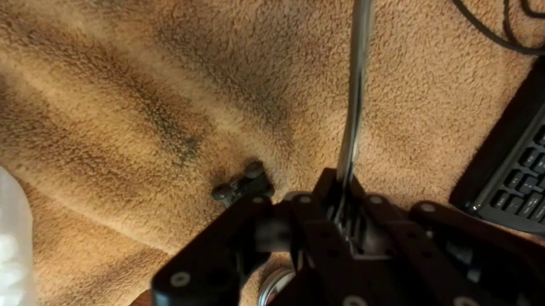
The small black clip at (251, 180) sits 21.3 cm from the camera.
The depth at the spot at (265, 114) is 20.3 cm.
From the viewpoint of this photo, the spot at (16, 194) is 16.2 cm away.
Measured from the camera, the spot at (230, 151) is 21.0 cm away.
The vector from the small black clip at (251, 180) to the spot at (388, 18) has a length of 13.7 cm.
The spot at (3, 111) lies at roughly 17.2 cm from the camera.
